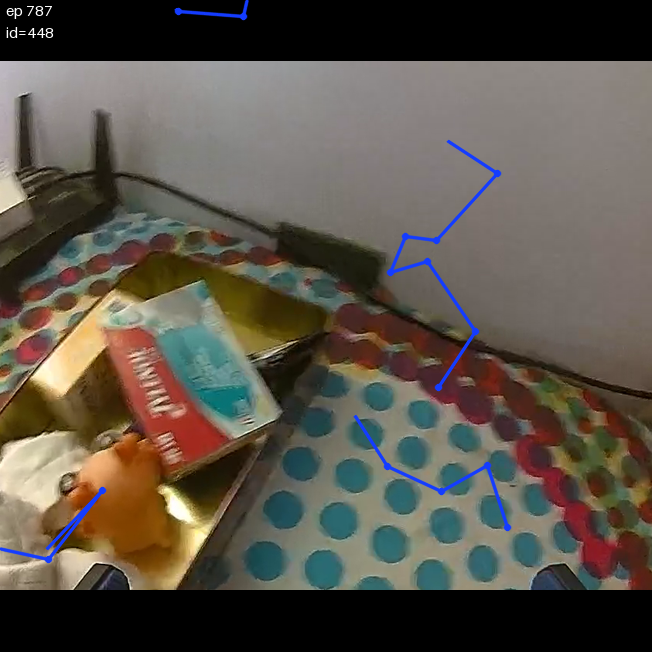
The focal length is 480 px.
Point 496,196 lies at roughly 0.321 m from the camera.
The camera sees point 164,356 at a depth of 0.256 m.
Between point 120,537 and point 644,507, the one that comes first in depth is point 120,537.
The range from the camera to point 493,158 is 0.304 m.
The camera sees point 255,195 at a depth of 0.415 m.
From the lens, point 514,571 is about 0.255 m away.
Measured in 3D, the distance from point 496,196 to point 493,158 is 0.030 m.
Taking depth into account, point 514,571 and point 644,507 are 0.134 m apart.
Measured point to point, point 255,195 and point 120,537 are 0.307 m apart.
